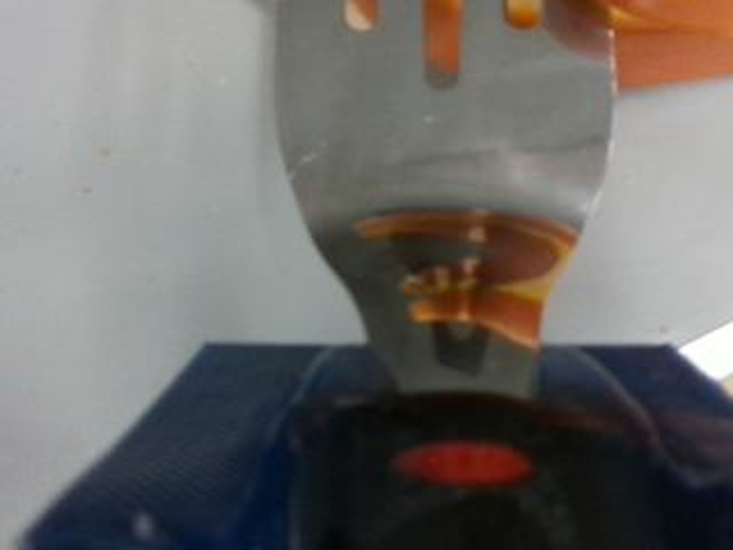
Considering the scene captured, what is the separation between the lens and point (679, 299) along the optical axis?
0.140 meters

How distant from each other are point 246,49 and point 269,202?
0.035 metres

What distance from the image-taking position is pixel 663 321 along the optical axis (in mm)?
139

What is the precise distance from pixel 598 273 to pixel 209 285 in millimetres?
80

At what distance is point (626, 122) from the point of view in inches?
5.71

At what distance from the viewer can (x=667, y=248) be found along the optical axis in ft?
0.463

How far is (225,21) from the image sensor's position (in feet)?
0.513

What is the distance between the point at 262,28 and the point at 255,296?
0.195ft

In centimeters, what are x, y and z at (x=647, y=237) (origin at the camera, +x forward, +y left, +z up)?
(14.2, -5.4, 0.7)

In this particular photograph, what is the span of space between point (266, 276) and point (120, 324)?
0.033 meters

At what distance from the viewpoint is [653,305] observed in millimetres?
140

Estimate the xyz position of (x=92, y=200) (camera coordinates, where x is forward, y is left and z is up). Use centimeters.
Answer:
(15.3, 6.2, 1.6)

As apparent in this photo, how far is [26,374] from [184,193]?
0.050 meters

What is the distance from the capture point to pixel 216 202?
150 mm

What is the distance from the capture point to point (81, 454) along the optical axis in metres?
0.145

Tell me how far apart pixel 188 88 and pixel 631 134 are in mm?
95

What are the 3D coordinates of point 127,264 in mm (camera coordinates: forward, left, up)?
(150, 54, 2)

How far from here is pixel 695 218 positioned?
14.1 centimetres
